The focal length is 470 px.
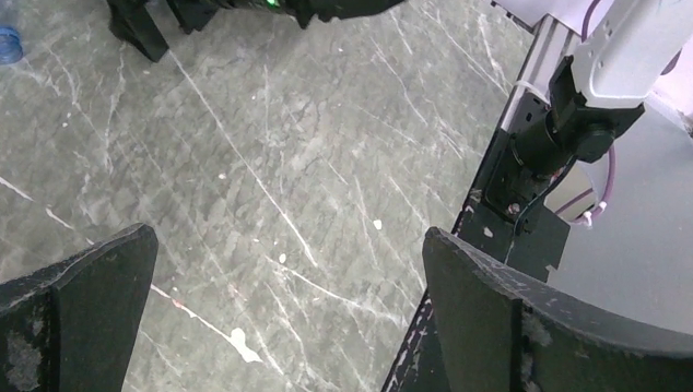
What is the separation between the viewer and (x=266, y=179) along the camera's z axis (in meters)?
0.450

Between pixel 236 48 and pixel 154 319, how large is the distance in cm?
29.2

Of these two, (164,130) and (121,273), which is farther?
(164,130)

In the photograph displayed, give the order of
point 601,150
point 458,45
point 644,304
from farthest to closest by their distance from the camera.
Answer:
point 458,45 > point 644,304 > point 601,150

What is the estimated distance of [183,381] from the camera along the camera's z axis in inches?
14.00

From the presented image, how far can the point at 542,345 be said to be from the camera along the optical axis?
0.252 ft

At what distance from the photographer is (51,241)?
35.5 centimetres

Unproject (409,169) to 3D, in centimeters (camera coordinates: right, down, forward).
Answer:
(6.7, -2.9, 52.1)

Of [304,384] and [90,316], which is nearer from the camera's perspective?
[90,316]

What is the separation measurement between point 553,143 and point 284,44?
313 millimetres

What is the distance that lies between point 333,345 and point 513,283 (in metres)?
0.336

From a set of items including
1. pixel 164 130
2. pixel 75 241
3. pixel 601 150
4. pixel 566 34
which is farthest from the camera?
pixel 566 34

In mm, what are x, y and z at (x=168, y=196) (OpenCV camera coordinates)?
(-158, 0, 407)

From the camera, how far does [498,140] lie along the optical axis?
0.587 metres

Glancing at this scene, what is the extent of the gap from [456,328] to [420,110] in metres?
0.468

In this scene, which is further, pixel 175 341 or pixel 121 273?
pixel 175 341

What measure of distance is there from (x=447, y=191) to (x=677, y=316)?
0.311 metres

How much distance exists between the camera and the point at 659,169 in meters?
0.684

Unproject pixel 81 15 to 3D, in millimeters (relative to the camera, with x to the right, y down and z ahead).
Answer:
(-264, -180, 441)

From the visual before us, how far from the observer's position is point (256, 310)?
15.67 inches

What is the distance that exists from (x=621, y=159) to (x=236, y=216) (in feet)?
1.736

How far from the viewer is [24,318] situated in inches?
3.07

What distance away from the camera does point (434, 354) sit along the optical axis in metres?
0.445
